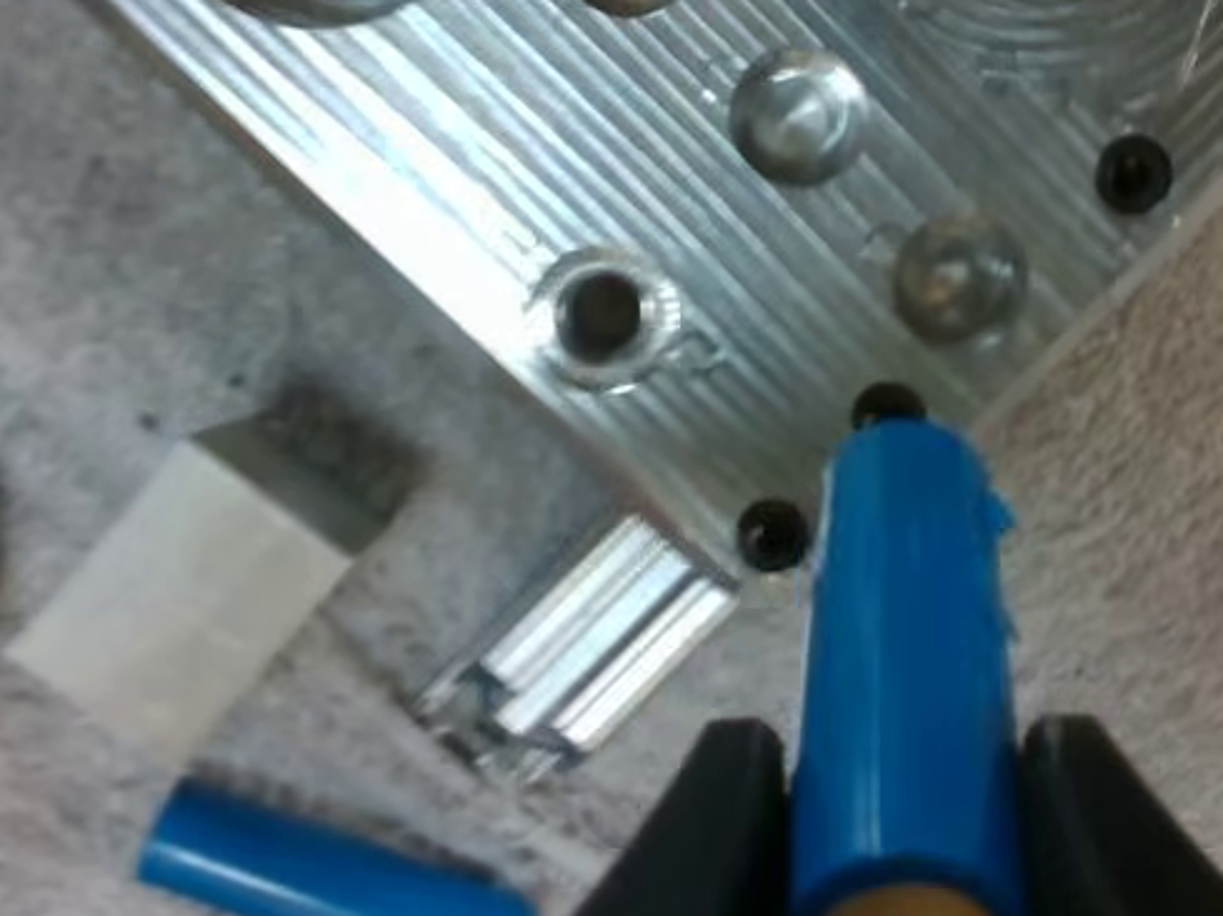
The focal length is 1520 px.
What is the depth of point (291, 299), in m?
0.252
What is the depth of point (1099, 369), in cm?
26.6
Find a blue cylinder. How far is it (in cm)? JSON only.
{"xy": [909, 737], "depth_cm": 10.1}
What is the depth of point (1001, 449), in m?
0.267
